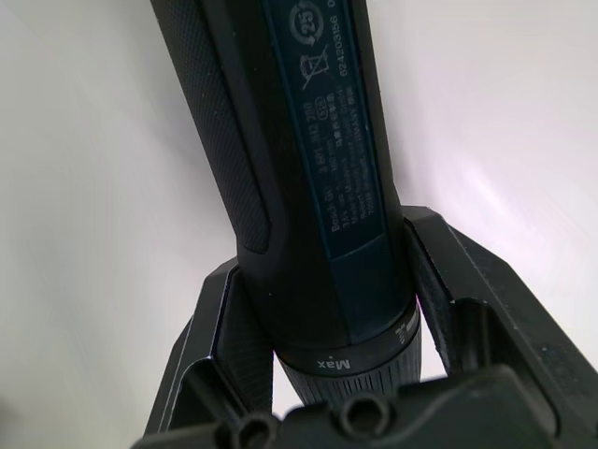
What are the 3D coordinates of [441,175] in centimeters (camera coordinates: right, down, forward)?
(4.7, -1.6, 12.2)

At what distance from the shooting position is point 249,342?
7.4 centimetres

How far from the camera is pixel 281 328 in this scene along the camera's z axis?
7.7 centimetres

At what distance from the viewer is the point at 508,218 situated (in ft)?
0.419

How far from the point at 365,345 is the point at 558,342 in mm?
34

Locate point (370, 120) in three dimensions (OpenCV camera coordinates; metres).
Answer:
(0.012, -0.018, 0.063)

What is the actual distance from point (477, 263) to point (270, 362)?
0.161 ft

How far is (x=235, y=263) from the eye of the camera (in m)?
0.084

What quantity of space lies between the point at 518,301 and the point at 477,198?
0.074 meters

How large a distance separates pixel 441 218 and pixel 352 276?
0.024 metres

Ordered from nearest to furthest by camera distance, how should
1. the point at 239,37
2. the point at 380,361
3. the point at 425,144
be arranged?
the point at 239,37, the point at 380,361, the point at 425,144

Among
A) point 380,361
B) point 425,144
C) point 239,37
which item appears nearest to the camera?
point 239,37

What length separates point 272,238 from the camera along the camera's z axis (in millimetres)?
66

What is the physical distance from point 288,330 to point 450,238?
1.47 inches

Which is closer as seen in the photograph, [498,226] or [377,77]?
[377,77]

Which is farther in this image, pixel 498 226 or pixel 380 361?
pixel 498 226

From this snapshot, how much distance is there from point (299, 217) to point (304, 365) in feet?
0.116

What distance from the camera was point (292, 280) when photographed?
69mm

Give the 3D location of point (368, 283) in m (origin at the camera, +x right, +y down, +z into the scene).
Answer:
(0.013, 0.012, 0.071)

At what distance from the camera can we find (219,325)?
66 mm

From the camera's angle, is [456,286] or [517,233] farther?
[517,233]

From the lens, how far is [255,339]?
0.254 feet

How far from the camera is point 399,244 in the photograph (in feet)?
0.246
